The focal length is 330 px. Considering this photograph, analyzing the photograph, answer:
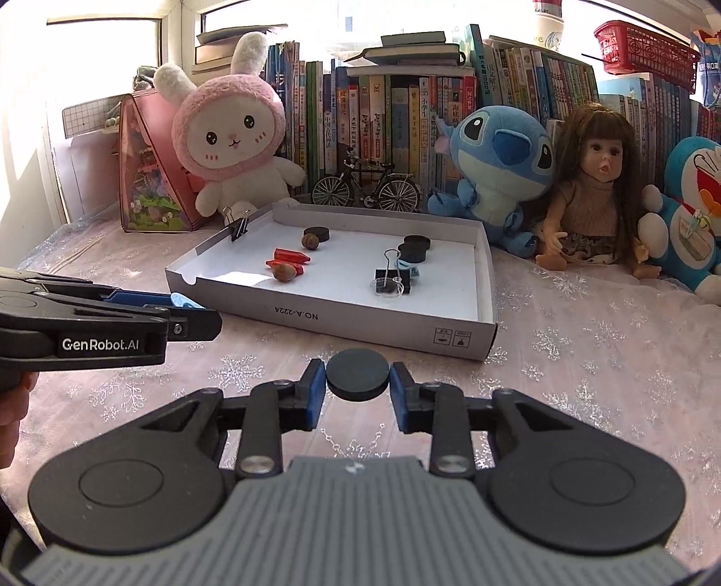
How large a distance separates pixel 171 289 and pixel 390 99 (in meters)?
0.442

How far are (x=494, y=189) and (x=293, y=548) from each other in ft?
1.408

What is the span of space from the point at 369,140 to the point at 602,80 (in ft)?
1.540

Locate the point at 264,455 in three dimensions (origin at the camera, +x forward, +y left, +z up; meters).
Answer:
(0.059, 0.018, -0.034)

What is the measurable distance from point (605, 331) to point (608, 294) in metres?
0.081

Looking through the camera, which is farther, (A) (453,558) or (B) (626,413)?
(B) (626,413)

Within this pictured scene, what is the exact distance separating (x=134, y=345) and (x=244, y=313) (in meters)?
0.179

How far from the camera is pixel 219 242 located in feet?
1.226

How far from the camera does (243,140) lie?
0.405 m

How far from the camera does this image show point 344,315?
0.251 m

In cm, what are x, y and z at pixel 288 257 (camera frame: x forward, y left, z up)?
(37.1, 7.6, 3.3)

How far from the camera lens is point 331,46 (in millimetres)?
458

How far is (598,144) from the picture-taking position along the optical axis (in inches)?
12.39

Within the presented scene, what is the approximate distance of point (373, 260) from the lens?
0.379 meters

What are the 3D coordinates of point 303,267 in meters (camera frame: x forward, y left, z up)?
(0.348, 0.055, 0.019)

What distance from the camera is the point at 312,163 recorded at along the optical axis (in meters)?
0.565

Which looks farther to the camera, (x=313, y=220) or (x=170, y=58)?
(x=170, y=58)

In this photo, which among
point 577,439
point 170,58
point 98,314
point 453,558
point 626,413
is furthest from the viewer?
point 170,58

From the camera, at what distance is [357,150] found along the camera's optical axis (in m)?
0.538

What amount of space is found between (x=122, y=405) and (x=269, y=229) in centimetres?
32.3

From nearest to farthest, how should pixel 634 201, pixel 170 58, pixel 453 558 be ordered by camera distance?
pixel 453 558 < pixel 634 201 < pixel 170 58

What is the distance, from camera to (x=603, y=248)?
0.374 metres

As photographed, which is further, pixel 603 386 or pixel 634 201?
pixel 634 201
